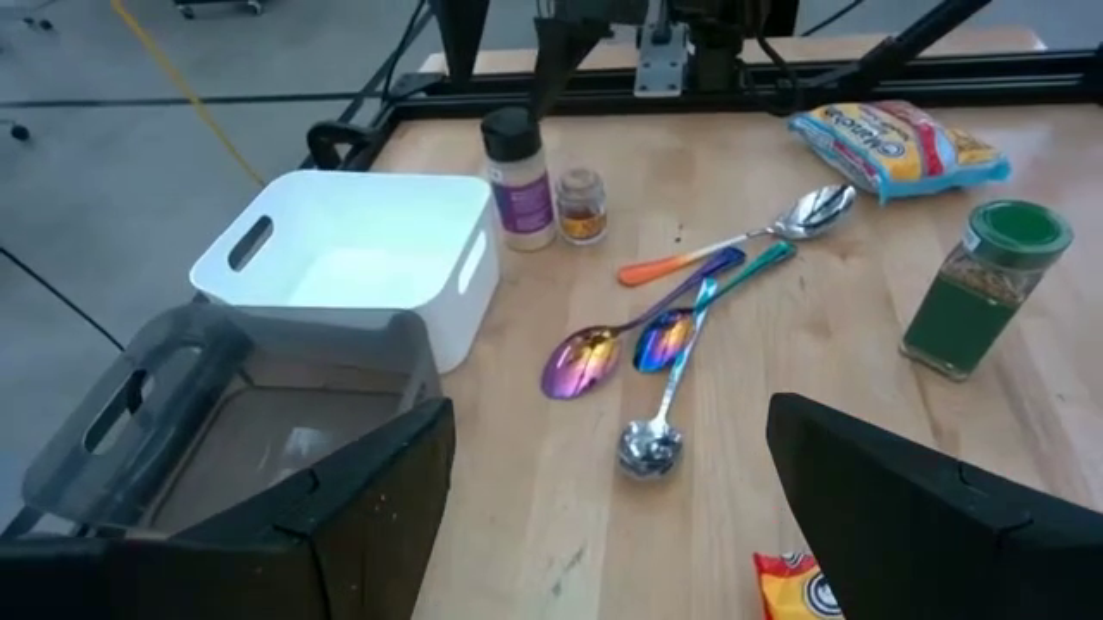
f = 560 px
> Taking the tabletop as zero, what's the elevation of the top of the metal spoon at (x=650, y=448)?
approx. 1.9 cm
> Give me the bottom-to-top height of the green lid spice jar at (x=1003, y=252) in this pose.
approx. 10.6 cm
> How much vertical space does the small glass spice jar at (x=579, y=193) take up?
approx. 5.5 cm
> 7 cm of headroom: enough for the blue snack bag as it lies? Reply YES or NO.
YES
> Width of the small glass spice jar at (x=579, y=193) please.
approx. 3.8 cm
